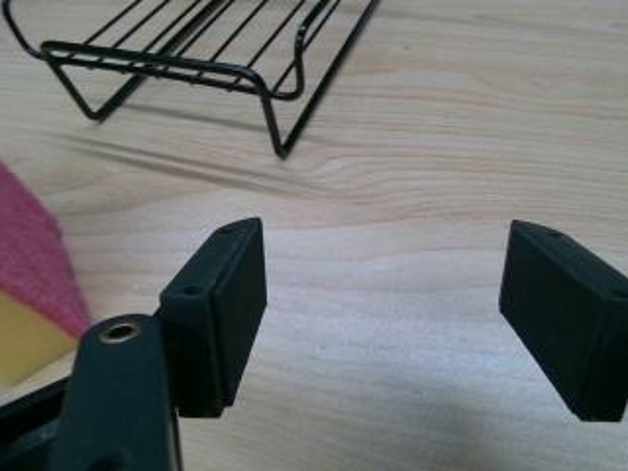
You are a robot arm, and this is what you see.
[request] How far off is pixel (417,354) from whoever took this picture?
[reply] ~5.3 inches.
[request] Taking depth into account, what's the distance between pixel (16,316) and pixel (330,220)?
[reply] ~4.2 inches.
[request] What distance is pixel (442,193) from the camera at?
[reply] ~6.8 inches.
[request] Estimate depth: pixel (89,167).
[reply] ~8.3 inches.
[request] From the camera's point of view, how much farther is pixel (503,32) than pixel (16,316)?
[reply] ~4.0 inches.
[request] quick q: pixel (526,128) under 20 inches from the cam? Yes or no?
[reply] Yes.
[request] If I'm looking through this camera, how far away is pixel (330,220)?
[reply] ~6.7 inches.
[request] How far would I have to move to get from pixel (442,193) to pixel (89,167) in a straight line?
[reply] ~6.5 inches.
